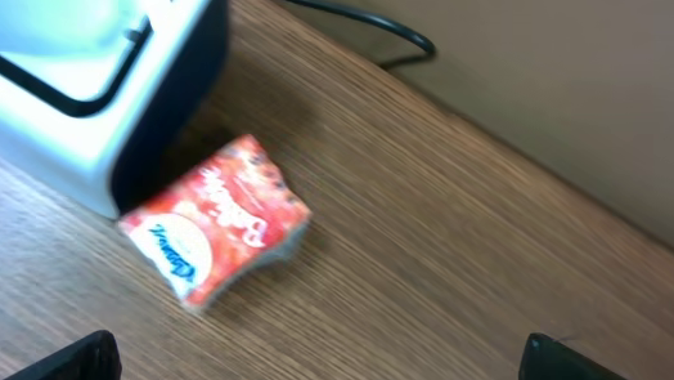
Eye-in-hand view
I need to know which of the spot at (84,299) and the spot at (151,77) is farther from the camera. The spot at (84,299) is the more distant one.
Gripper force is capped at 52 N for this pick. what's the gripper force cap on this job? 52 N
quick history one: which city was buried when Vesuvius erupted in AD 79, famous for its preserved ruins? Pompeii
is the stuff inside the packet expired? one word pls Unknown
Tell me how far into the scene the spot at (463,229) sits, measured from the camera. Approximately 0.235 m.
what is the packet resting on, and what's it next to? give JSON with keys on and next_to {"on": "brown wood-grain surface", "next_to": "white and dark box-shaped object"}
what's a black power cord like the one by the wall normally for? It carries electricity from an outlet to a device.
